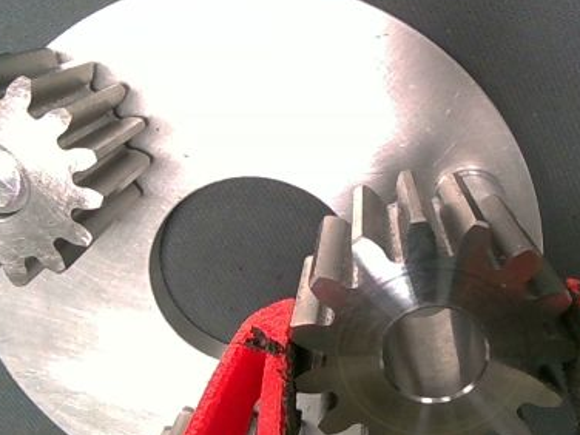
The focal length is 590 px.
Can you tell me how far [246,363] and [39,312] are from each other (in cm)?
8.8

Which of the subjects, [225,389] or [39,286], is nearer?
[225,389]

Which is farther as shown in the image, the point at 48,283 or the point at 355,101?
the point at 48,283

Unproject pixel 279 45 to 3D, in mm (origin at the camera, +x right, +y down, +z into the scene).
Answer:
(-2, -36, 123)

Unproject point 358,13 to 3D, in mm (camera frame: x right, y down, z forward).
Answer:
(14, -43, 119)

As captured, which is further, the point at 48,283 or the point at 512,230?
the point at 48,283

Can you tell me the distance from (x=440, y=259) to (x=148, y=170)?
0.08 m

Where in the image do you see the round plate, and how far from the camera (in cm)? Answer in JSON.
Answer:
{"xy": [340, 82], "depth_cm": 12.5}

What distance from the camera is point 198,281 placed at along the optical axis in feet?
0.51

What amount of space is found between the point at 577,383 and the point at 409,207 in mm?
35

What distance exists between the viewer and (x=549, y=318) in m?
0.08

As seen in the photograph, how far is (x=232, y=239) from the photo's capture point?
14.9 centimetres

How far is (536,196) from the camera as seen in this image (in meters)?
0.13

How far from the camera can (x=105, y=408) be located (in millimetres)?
165

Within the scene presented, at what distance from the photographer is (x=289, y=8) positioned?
12.1cm

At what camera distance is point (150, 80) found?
0.425 ft

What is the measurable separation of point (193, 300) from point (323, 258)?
7.6cm

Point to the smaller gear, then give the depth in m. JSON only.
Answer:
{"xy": [432, 329], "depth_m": 0.092}

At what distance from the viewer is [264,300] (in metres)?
0.15
